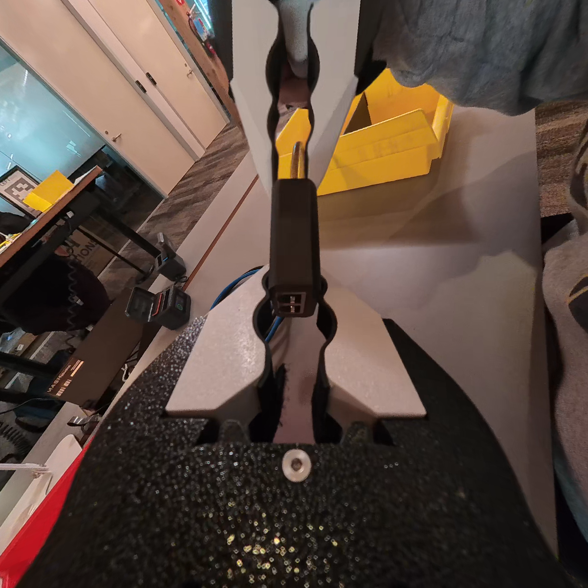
Input: I wonder if pixel (37, 468) is further away from the camera than pixel (19, 332).
Output: no
Input: camera to pixel (445, 309) distance pls
Output: approx. 25.9 cm
Input: Distance between pixel (17, 412) and pixel (19, 332) please
Output: approx. 188.4 cm
Input: What's the camera's distance to pixel (583, 122)?
Output: approx. 105.1 cm
Input: pixel (362, 190) or pixel (37, 230) nearer to camera
Output: pixel (362, 190)
Input: Checking: how far is pixel (17, 412) from my camera right now?
Output: approx. 157.9 cm
